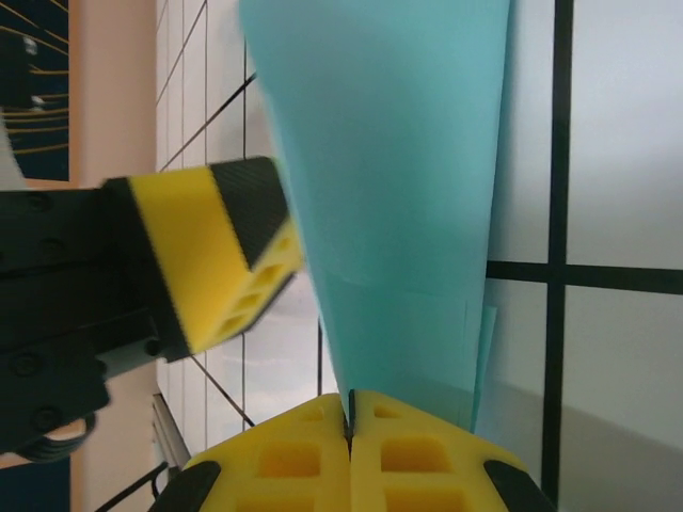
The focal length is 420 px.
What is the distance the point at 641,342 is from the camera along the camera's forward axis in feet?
0.232

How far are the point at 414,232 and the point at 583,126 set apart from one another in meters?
0.039

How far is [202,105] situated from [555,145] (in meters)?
0.327

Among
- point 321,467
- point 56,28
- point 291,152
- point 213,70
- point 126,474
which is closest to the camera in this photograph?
point 321,467

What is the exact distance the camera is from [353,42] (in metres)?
0.098

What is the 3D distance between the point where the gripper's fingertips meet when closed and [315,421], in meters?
0.019

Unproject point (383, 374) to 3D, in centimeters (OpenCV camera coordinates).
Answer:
(1.0, 2.6, 9.7)

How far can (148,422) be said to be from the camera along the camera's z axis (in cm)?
64.8

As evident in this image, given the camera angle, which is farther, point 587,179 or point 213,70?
point 213,70

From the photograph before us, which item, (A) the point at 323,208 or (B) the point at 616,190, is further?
(A) the point at 323,208

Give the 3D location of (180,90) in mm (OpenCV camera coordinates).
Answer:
(-164, -175, 429)

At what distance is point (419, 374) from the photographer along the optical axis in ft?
0.318

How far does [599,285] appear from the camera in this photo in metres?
0.076

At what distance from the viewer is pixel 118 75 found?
0.610 m

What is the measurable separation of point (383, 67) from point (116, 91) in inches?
25.45

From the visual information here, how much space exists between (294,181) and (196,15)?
0.355 meters

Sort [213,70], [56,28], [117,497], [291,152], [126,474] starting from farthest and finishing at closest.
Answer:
[126,474], [56,28], [117,497], [213,70], [291,152]

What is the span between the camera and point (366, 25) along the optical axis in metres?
0.097

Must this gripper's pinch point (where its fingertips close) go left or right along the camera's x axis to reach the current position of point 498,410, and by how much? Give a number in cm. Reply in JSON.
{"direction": "right", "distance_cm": 3.4}

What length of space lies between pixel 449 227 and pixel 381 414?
0.043 metres

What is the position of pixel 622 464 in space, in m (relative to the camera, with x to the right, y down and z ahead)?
(0.050, 0.036, 0.073)

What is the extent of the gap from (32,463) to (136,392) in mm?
151

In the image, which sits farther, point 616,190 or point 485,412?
point 485,412

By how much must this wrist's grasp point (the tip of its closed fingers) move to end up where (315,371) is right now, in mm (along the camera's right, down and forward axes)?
(-13, 12, 82)

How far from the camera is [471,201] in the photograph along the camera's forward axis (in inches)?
3.69

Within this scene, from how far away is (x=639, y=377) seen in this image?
2.79 inches

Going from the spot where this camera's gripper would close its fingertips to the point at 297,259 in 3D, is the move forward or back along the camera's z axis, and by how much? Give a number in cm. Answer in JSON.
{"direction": "forward", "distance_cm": 2.6}
